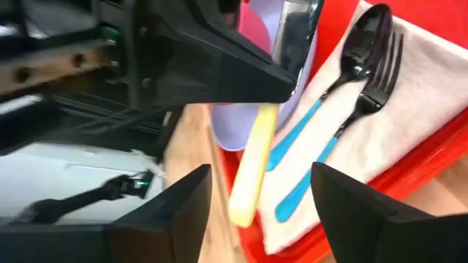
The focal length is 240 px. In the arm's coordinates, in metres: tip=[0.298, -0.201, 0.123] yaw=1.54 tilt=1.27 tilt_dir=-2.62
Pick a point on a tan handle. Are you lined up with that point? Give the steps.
Tan handle: pixel (252, 167)
Spot straight below the gripper: (399, 208)
Gap right in the picture ≈ -0.008 m
Gap up in the picture ≈ 0.006 m
Picture right, in the arm's axes = (cos(yaw), sin(yaw)) = (cos(1.54), sin(1.54)) = (0.031, 1.000)
Picture up, in the arm's axes = (-sin(yaw), cos(yaw)) = (-1.000, 0.031)
Move = gap right × picture right + gap up × picture up = -0.008 × (0.031, 1.000) + 0.006 × (-1.000, 0.031) = (-0.006, -0.008) m
Goal = tip + move = (0.298, -0.201) + (-0.006, -0.008) = (0.292, -0.209) m
Distance to move = √((-0.006)² + (-0.008)²) = 0.010 m
Lined up (within 0.02 m)? 0.010 < 0.02, so yes
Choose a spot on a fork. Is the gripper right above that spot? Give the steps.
Fork: pixel (376, 93)
Spot straight below the gripper: (399, 208)
Gap right in the picture ≈ 0.016 m (measured parallel to the ground, though from here the point appears left of the landing spot)
Gap up in the picture ≈ 0.091 m
Picture right, in the arm's axes = (cos(yaw), sin(yaw)) = (cos(1.54), sin(1.54)) = (0.031, 1.000)
Picture up, in the arm's axes = (-sin(yaw), cos(yaw)) = (-1.000, 0.031)
Move = gap right × picture right + gap up × picture up = 0.016 × (0.031, 1.000) + 0.091 × (-1.000, 0.031) = (-0.091, 0.019) m
Goal = tip + move = (0.298, -0.201) + (-0.091, 0.019) = (0.207, -0.182) m
Distance to move = √((-0.091)² + 0.019²) = 0.093 m
Lined up (within 0.02 m)? 0.093 ≥ 0.02, so no
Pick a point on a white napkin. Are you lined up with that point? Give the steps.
White napkin: pixel (429, 97)
Spot straight below the gripper: (399, 208)
Gap right in the picture ≈ 0.046 m
Gap up in the picture ≈ 0.063 m
Picture right, in the arm's axes = (cos(yaw), sin(yaw)) = (cos(1.54), sin(1.54)) = (0.031, 1.000)
Picture up, in the arm's axes = (-sin(yaw), cos(yaw)) = (-1.000, 0.031)
Move = gap right × picture right + gap up × picture up = 0.046 × (0.031, 1.000) + 0.063 × (-1.000, 0.031) = (-0.062, 0.048) m
Goal = tip + move = (0.298, -0.201) + (-0.062, 0.048) = (0.236, -0.153) m
Distance to move = √((-0.062)² + 0.048²) = 0.078 m
Lined up (within 0.02 m)? 0.078 ≥ 0.02, so no
